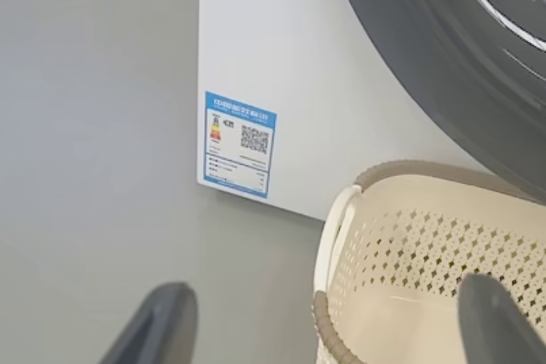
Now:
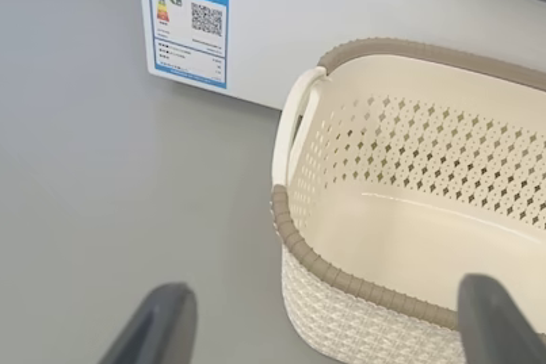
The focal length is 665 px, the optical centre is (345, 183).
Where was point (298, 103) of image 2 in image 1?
[339, 216]
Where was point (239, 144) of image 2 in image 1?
[279, 250]
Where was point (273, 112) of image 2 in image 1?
[315, 223]
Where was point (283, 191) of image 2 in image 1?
[324, 296]
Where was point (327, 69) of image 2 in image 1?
[362, 187]
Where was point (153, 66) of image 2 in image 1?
[202, 177]
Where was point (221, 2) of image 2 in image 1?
[269, 125]
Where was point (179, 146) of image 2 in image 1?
[223, 250]
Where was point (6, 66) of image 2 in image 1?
[71, 174]
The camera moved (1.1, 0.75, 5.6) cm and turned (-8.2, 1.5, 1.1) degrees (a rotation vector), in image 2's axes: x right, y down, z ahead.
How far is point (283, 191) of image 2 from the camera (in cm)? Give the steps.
Match in image 1: (324, 296)
Lens distortion: small
With the camera's turn undone = (324, 296) rotated by (8.2, -1.5, -1.1) degrees = (308, 200)
Parallax in x = 308 - 283 = 25 px
Pixels from centre = 308 - 345 = -37 px
Depth = (focal length · move right - pixels from centre · move ahead) / parallax = (665 · 1.1 - (-37) · 5.6) / 25 = (731.5 - (-207.2)) / 25 = 938.7 / 25 = 37.5 cm
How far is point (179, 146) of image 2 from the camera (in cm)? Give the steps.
Match in image 1: (223, 250)
Lens distortion: small
With the camera's turn undone = (223, 250) rotated by (8.2, -1.5, -1.1) degrees = (206, 157)
Parallax in x = 206 - 179 = 27 px
Pixels from centre = 206 - 345 = -139 px
Depth = (focal length · move right - pixels from centre · move ahead) / parallax = (665 · 1.1 - (-139) · 5.6) / 27 = (731.5 - (-778.4)) / 27 = 1509.9 / 27 = 55.9 cm
